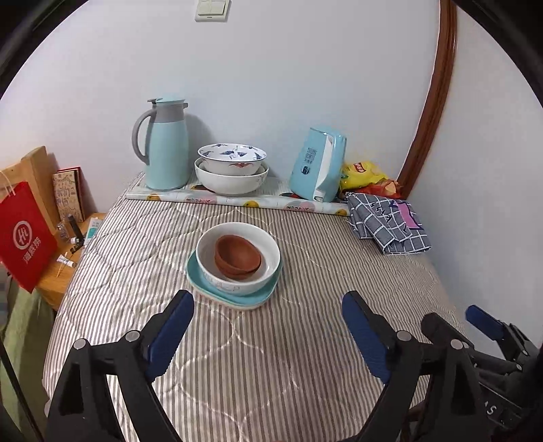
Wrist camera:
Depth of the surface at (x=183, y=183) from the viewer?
0.53 m.
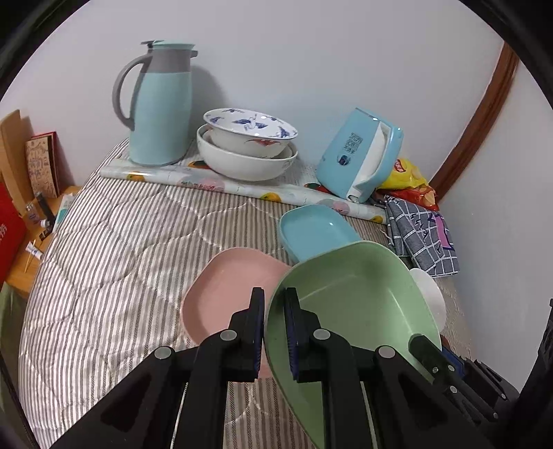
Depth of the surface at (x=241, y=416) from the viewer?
0.16 m.
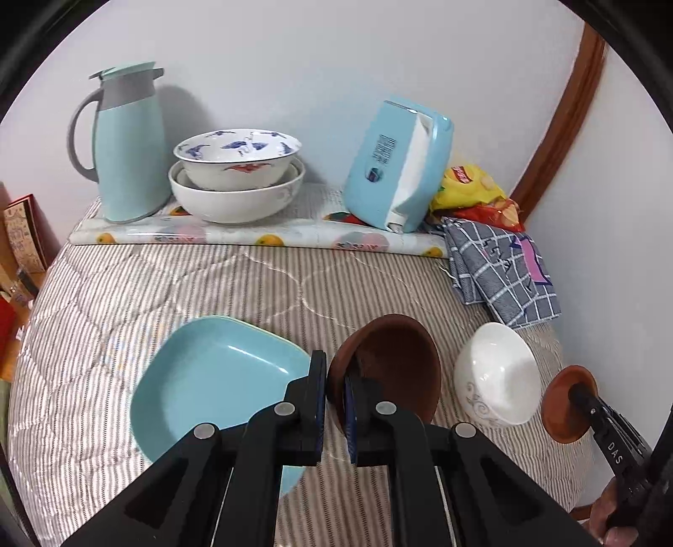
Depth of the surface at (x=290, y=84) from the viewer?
0.31 m.
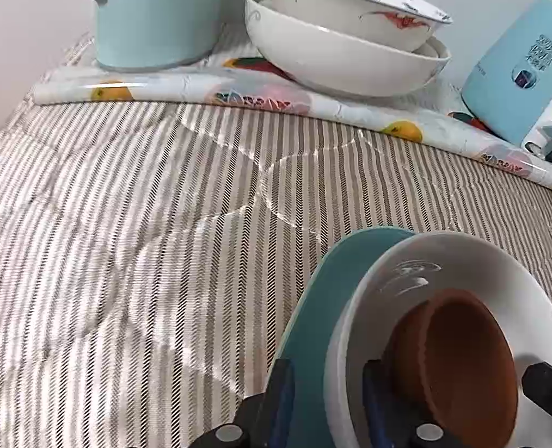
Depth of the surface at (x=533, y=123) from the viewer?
0.28 m.
